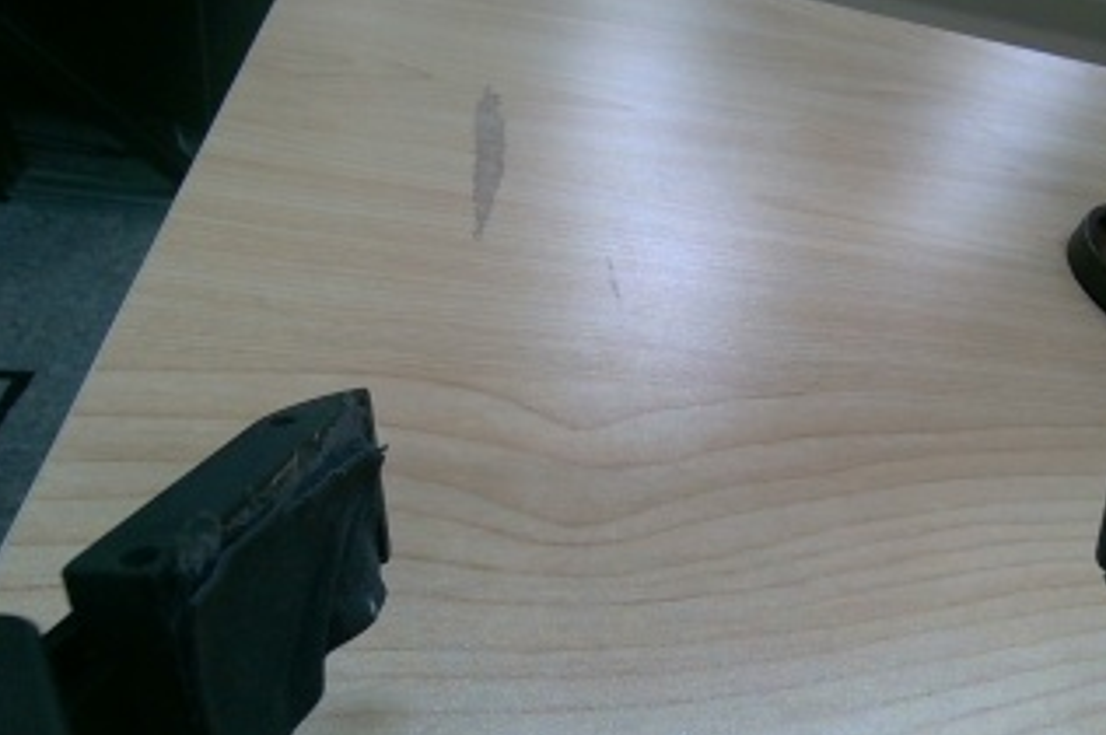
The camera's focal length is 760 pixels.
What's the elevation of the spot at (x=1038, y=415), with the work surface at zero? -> 0 millimetres
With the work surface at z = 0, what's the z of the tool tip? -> 39 millimetres
